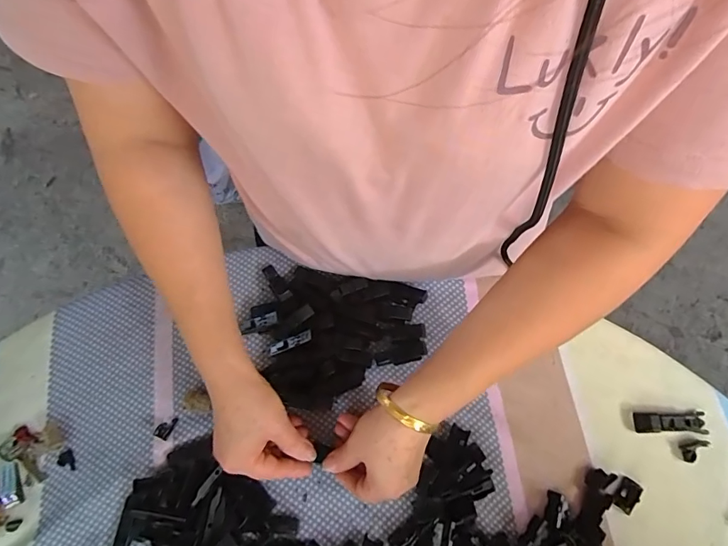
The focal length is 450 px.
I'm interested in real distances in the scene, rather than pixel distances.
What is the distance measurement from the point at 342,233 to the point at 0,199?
65.13 inches

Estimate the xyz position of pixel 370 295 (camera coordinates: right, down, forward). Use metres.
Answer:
(0.007, 0.023, 0.453)

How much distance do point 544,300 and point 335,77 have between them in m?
0.21

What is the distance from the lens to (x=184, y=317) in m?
0.35

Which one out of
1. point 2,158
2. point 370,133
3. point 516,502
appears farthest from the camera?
point 2,158

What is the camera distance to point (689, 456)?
1.367 ft

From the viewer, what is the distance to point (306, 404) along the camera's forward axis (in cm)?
41.8

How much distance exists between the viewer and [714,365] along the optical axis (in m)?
1.27

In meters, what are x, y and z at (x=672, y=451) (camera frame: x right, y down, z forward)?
(0.289, 0.168, 0.419)

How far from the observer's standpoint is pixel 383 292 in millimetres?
450

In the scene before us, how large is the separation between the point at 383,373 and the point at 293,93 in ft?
1.00

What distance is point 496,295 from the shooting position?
33.4cm

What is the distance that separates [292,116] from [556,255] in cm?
19.9

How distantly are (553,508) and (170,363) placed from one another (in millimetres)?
386

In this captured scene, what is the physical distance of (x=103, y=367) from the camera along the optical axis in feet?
1.51

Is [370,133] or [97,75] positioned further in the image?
[97,75]

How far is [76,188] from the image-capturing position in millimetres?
1462

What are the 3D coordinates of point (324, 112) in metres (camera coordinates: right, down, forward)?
(-0.019, -0.076, 0.213)

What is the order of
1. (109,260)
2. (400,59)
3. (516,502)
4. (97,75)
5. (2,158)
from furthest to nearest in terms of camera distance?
(2,158) → (109,260) → (516,502) → (97,75) → (400,59)

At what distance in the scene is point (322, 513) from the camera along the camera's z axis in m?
0.41

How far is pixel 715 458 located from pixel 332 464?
0.35 meters

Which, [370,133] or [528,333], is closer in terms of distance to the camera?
[370,133]

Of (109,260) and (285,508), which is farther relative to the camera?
(109,260)
